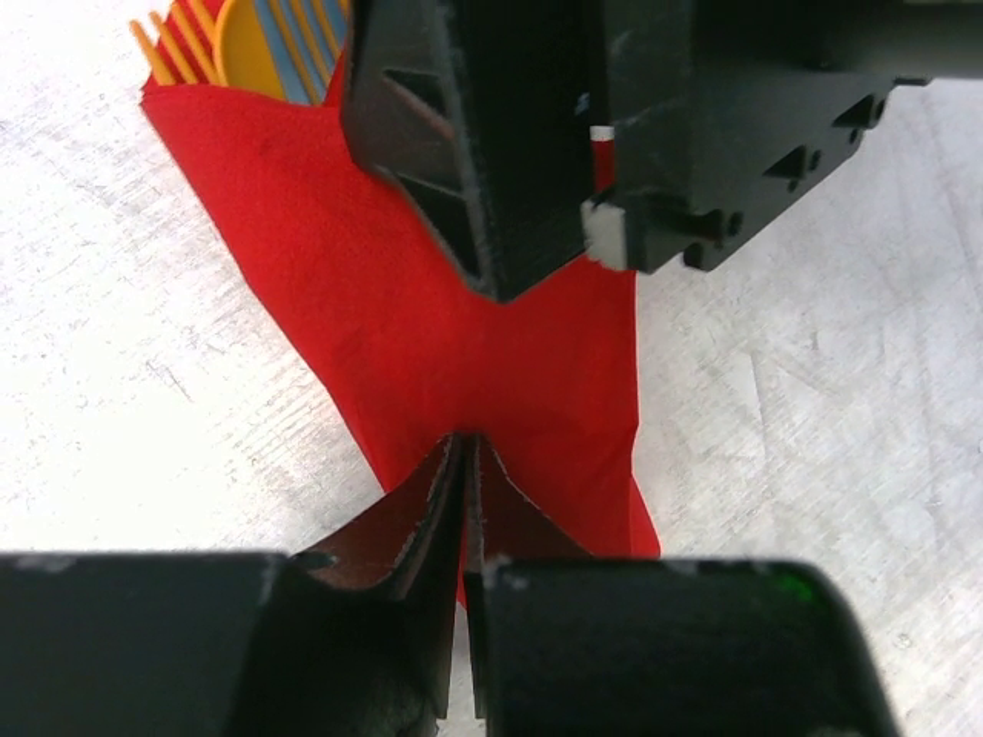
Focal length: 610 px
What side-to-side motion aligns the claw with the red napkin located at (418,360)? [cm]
1.3 centimeters to the left
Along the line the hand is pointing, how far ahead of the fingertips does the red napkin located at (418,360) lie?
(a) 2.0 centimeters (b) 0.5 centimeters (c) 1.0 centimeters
(a)
